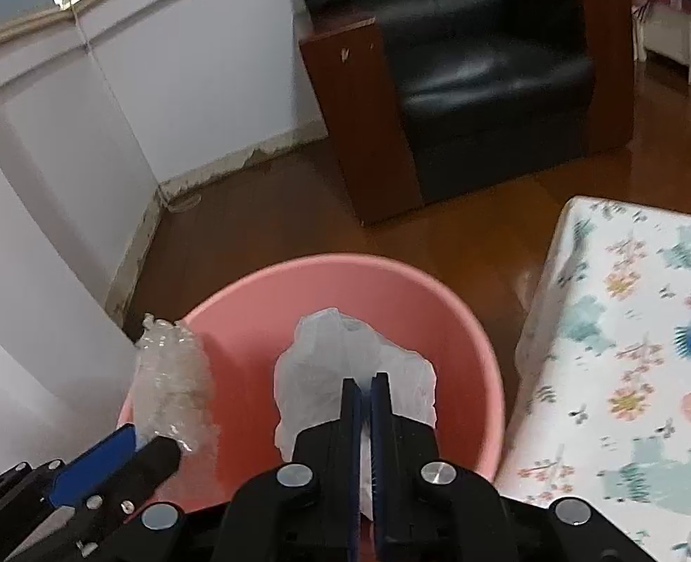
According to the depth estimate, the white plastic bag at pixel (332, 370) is 0.130 m from the camera.
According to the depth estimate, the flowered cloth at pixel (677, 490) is 0.145 m from the camera.
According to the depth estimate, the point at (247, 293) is 0.297 m from the camera.
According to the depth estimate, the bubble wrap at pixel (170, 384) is 0.185 m from the camera.
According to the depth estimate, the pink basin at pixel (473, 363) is 0.205 m from the camera.
